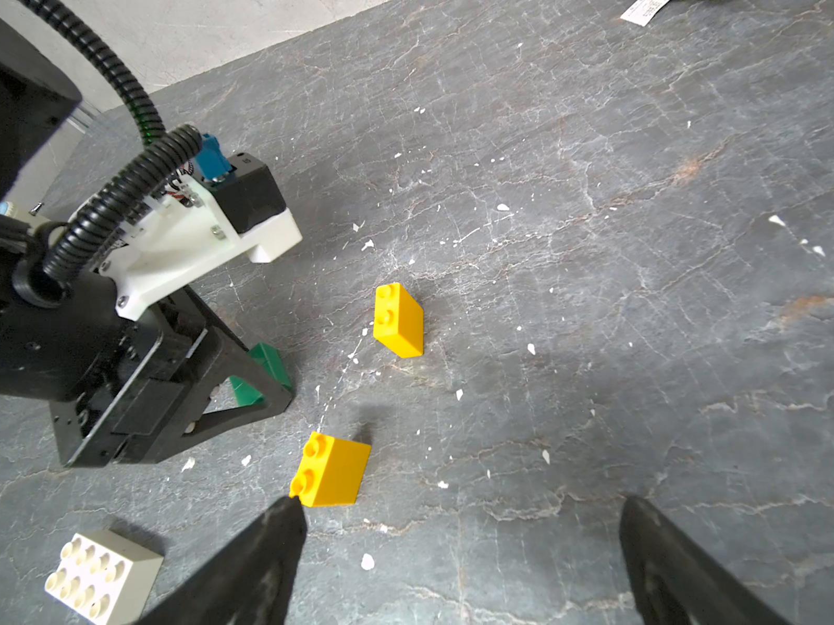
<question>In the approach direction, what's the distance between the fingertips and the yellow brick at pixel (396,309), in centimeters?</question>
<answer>12.1 cm ahead.</answer>
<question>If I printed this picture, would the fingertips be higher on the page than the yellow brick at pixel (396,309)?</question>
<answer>No.</answer>
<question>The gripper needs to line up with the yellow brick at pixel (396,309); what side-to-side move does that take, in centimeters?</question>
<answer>About 4.2 cm to the left.</answer>
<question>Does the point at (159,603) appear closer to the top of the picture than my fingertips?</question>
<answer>No.</answer>
